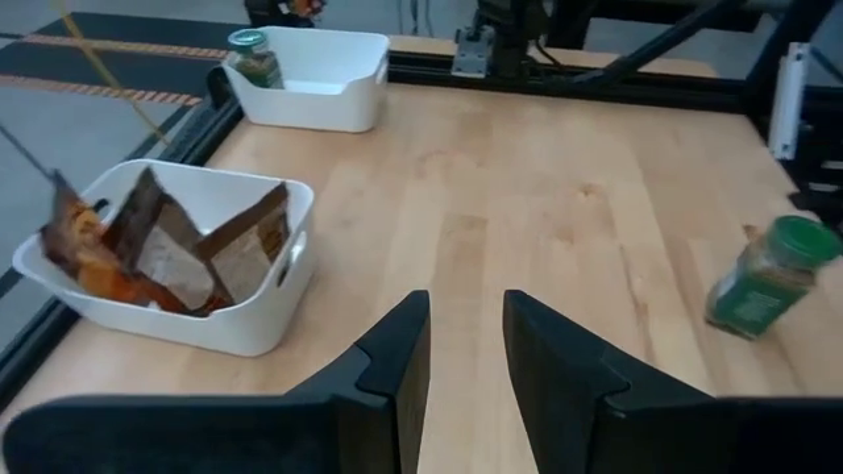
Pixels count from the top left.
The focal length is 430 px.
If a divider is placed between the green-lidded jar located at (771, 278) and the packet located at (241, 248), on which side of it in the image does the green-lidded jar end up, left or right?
right
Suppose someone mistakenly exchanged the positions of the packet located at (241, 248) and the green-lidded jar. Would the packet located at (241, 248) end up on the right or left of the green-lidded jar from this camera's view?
right
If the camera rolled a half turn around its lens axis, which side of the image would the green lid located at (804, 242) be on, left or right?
left
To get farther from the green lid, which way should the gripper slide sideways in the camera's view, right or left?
left
